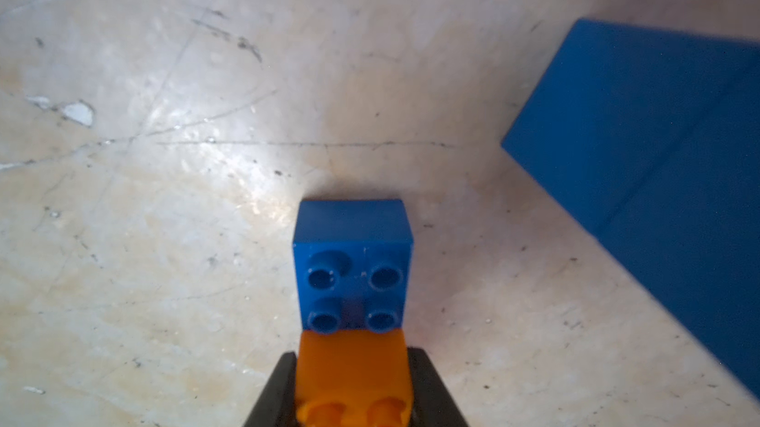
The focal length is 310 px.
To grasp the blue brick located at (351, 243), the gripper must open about 0.03 m.
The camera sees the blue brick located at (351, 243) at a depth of 0.08 m.
